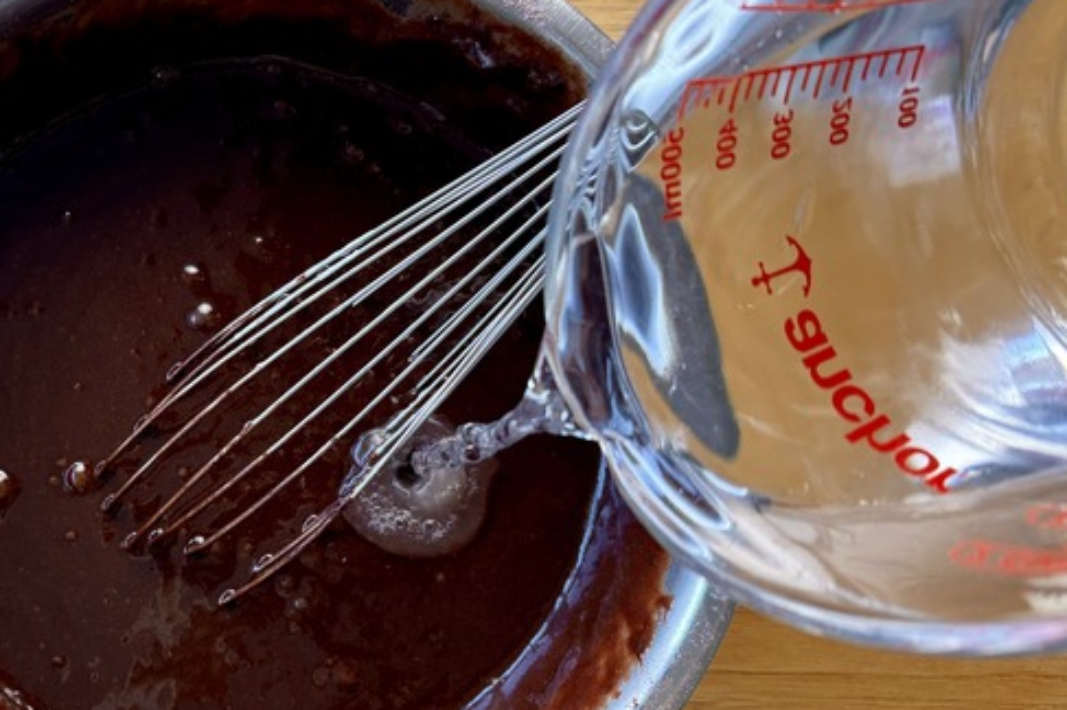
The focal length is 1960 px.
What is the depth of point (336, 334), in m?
0.457
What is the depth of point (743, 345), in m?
0.387
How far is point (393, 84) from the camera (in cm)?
46.2
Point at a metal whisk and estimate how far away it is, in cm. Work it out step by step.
Pixel: (345, 358)
Edges: (130, 546), (577, 112)
Size in pixels = √((577 - 130)² + (546 - 112)²) = 623 px
Actual size ≈ 14.5 cm
Depth = focal length × actual size / size in pixels = 1960 × 14.5 / 623 = 45.6 cm
